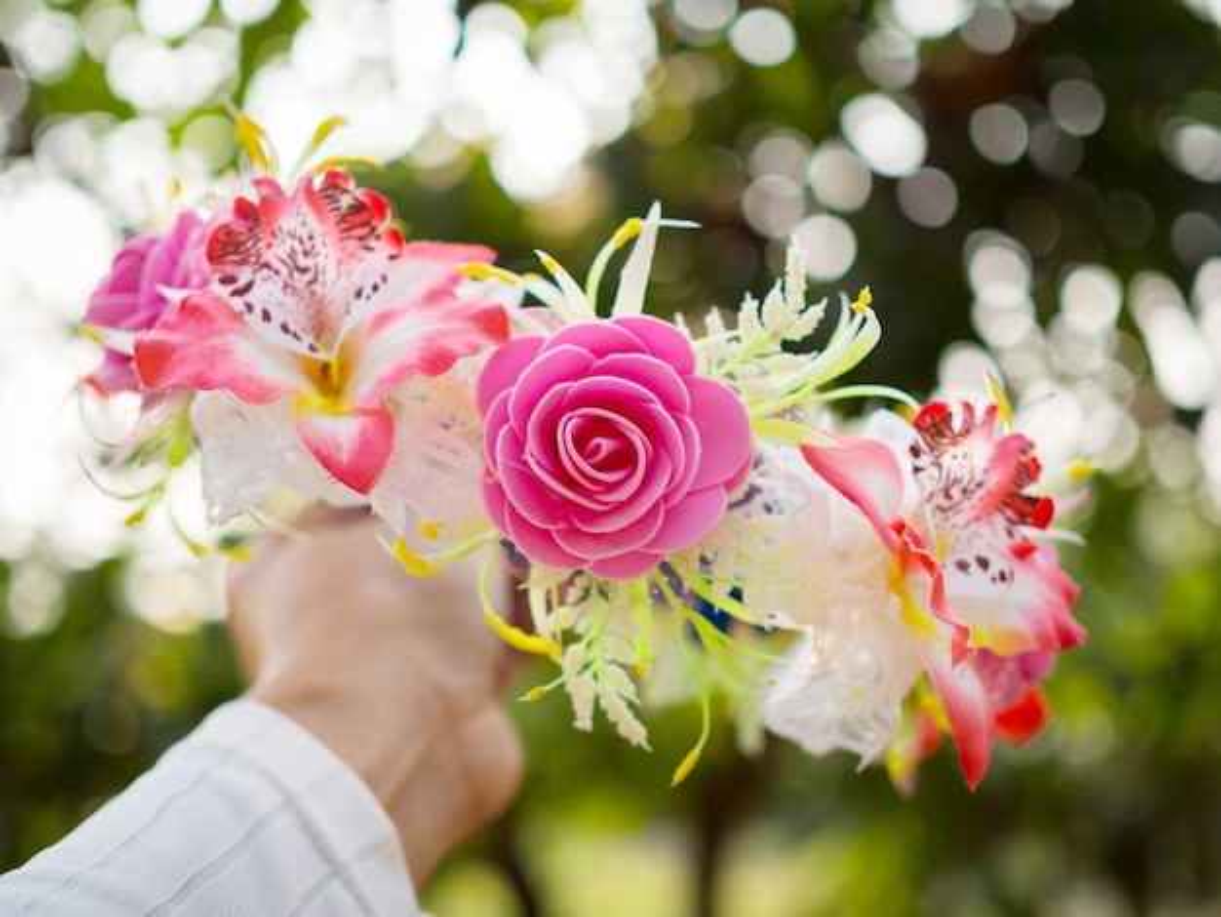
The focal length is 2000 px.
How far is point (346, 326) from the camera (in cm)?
33.7
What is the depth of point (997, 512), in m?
0.36
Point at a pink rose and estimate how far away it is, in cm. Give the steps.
Position in the image: (607, 445)
Edges: (484, 424), (748, 469)
Size in the image = √((748 − 484)² + (469 − 424)²) = 268 px
Real size ≈ 4.3 cm
Distance = focal length × real size / size in the image = 2000 × 4.3 / 268 = 32.1 cm
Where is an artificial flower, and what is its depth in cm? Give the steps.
Position in the image: (952, 578)
Edges: (937, 402), (972, 785)
Size in the image = √((972 − 937)² + (785 − 402)²) = 385 px
Real size ≈ 6.8 cm
Distance = focal length × real size / size in the image = 2000 × 6.8 / 385 = 35.3 cm
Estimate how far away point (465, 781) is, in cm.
44.6
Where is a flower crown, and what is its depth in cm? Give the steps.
Position in the image: (607, 463)
Edges: (108, 276), (1075, 642)
Size in the image = √((1075 − 108)² + (642 − 276)²) = 1034 px
Real size ≈ 17.6 cm
Distance = focal length × real size / size in the image = 2000 × 17.6 / 1034 = 34.0 cm
